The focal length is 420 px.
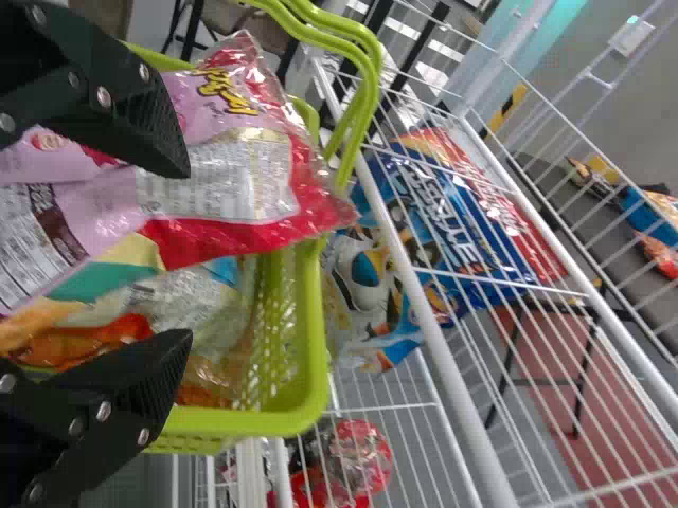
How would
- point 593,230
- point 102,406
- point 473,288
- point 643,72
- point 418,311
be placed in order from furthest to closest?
point 643,72, point 593,230, point 473,288, point 418,311, point 102,406

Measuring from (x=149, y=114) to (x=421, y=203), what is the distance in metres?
0.422

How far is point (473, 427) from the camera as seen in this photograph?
0.771ft

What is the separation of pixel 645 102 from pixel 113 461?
1.878 metres

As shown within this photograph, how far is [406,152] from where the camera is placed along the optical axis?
54.5 cm

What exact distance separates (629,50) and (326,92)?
1.591 metres

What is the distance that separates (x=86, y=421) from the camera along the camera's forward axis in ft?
0.331

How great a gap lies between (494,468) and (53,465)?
0.675 ft

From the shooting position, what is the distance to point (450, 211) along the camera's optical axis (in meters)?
0.499

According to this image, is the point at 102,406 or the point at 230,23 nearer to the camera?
the point at 102,406

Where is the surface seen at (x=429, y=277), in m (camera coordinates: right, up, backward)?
(0.097, -0.030, -0.476)

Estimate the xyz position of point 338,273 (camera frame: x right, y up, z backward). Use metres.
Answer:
(-0.007, -0.030, -0.564)

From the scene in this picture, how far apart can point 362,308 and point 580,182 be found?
1.161 metres

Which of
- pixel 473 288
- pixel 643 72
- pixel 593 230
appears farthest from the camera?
pixel 643 72

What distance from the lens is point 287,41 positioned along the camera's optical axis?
1.748 m

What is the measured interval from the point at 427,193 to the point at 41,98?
18.40 inches

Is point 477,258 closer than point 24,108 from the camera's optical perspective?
No

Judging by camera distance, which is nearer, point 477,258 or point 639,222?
point 477,258

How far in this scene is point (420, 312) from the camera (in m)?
0.286

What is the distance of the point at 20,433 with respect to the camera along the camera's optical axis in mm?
89

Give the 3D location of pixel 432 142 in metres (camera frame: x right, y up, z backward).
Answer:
(0.121, 0.149, -0.566)

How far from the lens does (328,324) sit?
564 millimetres

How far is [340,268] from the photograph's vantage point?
563 millimetres
